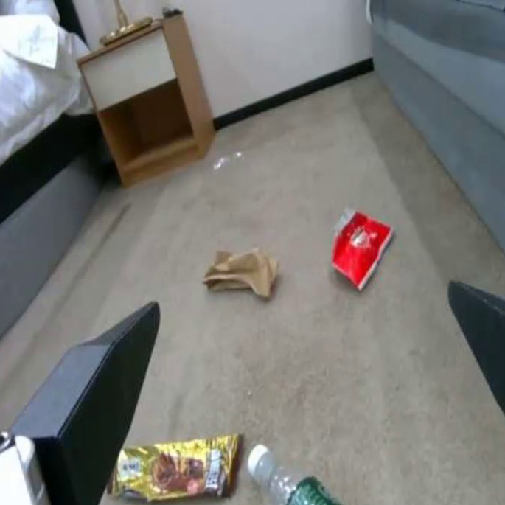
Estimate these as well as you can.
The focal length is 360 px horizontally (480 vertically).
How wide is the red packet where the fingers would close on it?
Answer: I'd say 95 millimeters.
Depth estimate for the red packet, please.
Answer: Around 732 millimeters.
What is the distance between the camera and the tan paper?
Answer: The camera is 765 millimeters from the tan paper.
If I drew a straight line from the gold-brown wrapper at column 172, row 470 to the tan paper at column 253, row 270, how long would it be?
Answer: They're about 338 millimeters apart.
